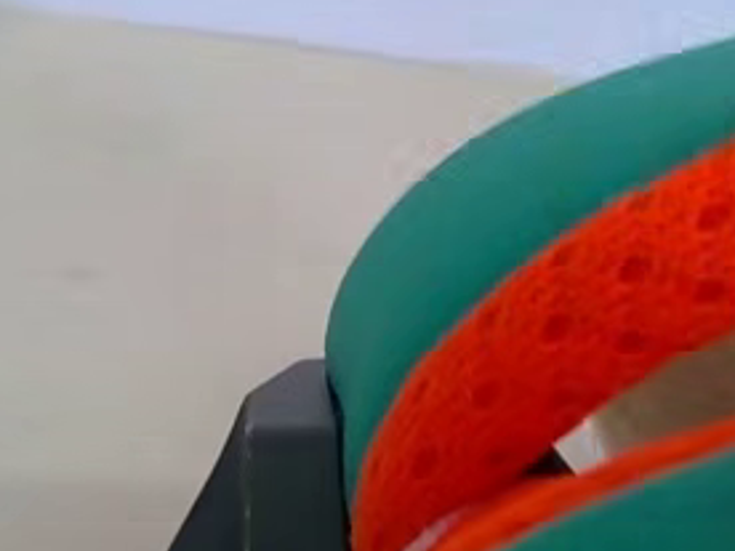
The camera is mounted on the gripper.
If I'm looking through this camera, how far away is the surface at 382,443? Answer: Close to 6.7 cm.
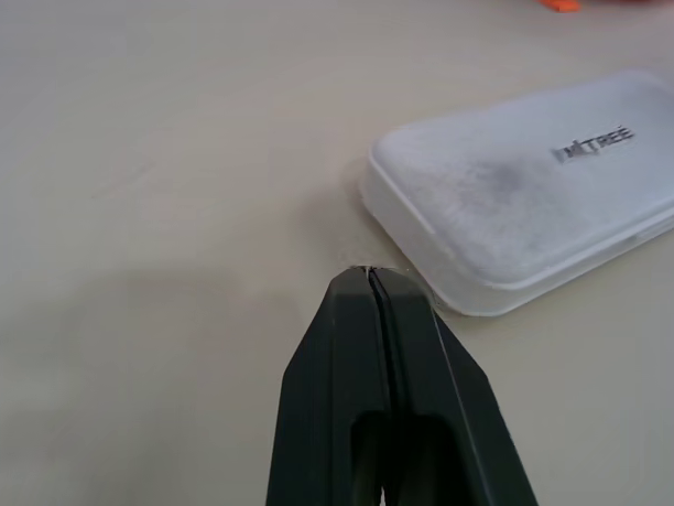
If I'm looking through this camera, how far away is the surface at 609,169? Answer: Close to 15.3 cm.
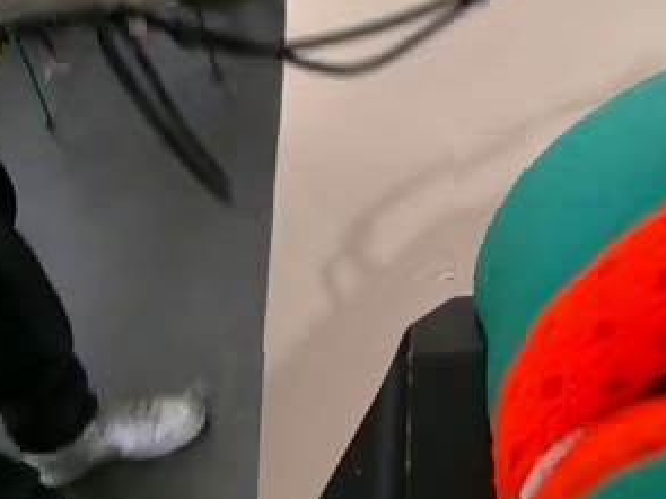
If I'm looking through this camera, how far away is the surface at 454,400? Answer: Close to 7.0 cm.
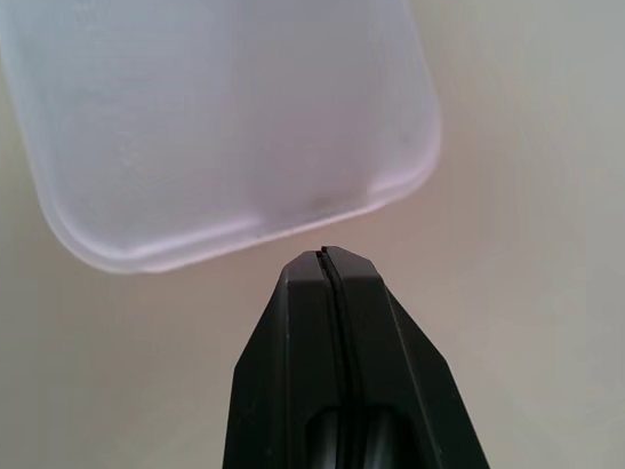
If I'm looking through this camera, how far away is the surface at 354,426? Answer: Close to 5.9 cm.
